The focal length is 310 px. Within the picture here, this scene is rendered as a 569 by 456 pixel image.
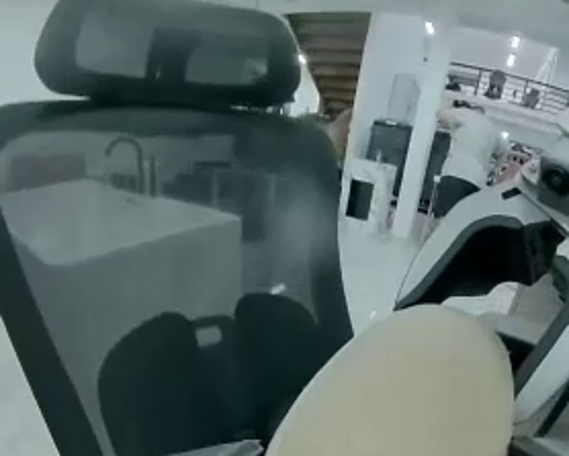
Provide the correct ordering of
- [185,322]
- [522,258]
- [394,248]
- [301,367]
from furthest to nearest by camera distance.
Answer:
[394,248], [301,367], [185,322], [522,258]

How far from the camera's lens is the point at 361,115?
3.95 meters

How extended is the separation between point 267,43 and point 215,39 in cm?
7.6

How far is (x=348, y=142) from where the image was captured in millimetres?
3946

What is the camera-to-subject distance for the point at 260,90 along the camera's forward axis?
1.626 feet

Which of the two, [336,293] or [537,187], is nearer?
[537,187]

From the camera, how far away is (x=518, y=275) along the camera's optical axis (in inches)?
7.06

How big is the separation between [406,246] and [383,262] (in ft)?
2.05

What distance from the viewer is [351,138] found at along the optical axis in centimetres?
392.6

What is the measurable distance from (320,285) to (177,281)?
8.86 inches

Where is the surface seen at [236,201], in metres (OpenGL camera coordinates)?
(-0.070, 0.039, -0.471)

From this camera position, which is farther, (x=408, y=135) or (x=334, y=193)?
(x=408, y=135)

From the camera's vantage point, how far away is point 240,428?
391 mm

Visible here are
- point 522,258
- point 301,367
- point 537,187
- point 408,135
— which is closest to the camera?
point 537,187

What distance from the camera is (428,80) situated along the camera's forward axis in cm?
320.3

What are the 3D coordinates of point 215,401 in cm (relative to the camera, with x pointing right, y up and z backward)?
(-10.3, -22.6, -38.6)

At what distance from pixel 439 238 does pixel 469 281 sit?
0.04 m

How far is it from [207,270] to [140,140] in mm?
192

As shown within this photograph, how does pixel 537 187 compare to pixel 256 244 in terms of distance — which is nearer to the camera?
pixel 537 187

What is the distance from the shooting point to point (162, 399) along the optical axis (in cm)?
35.1

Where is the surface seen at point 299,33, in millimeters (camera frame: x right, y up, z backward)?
(85, 2941, -4533)

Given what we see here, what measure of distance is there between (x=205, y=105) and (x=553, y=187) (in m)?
0.46

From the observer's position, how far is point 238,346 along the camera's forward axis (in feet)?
1.39
